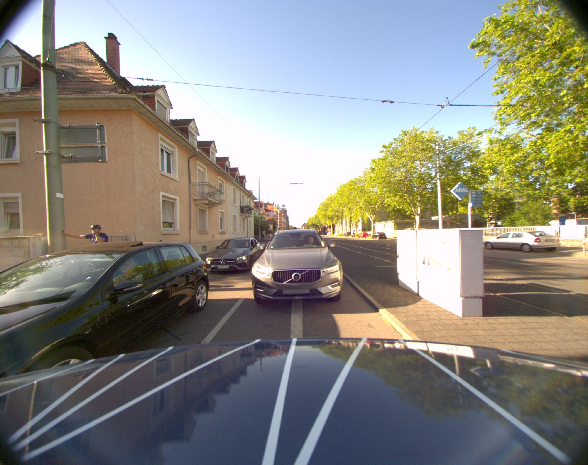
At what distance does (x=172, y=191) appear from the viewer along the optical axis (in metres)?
12.2

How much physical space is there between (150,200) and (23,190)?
5020 mm

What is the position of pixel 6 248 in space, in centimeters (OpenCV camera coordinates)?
(-808, 39, 578)

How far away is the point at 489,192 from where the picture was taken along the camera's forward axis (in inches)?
1801

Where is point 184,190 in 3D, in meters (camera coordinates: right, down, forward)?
(-7.21, -2.86, 13.43)

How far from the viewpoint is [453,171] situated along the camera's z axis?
2529 centimetres

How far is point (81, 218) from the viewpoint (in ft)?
30.3

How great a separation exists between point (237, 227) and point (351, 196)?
1081 inches

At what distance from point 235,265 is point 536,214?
29.2m

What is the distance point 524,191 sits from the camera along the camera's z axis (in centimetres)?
3857

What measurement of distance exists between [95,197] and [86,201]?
45cm

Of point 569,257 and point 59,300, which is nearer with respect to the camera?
point 59,300

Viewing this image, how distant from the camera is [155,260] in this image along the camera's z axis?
3.31 metres

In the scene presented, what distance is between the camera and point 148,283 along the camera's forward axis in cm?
309

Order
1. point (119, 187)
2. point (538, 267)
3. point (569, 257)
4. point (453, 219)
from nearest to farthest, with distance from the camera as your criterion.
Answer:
point (538, 267), point (119, 187), point (569, 257), point (453, 219)

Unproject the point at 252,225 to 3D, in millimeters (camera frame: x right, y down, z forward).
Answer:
(-6888, -1543, 33341)

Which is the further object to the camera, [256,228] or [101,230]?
[256,228]

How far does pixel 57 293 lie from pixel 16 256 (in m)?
5.13

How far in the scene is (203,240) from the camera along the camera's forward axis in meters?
16.1

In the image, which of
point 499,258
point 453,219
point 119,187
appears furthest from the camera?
point 453,219

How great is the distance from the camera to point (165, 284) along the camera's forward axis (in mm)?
3280

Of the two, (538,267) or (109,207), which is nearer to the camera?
(538,267)

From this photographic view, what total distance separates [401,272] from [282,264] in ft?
9.84
